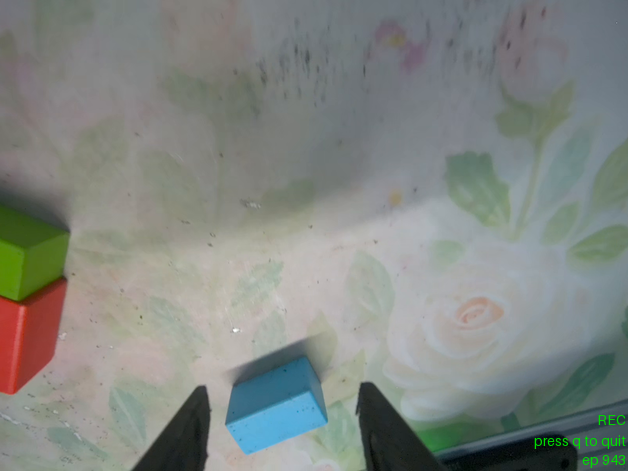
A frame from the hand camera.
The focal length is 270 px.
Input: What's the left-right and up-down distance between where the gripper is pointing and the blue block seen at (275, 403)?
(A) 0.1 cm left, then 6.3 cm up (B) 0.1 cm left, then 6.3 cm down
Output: B
